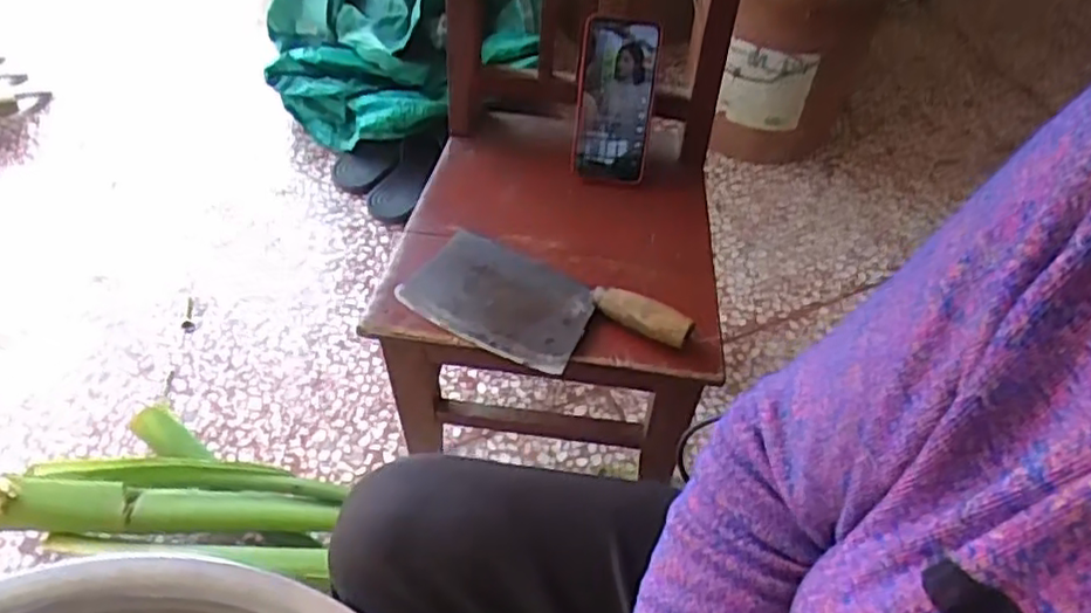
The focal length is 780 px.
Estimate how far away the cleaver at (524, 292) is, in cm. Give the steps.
Opposite edges: (433, 256), (678, 347)
Real size ≈ 24.2 cm
Apparent size = sqrt((678 - 433)^2 + (347 - 256)^2) = 261 px
Depth = focal length * real size / apparent size = 780 * 24.2 / 261 = 72.3 cm
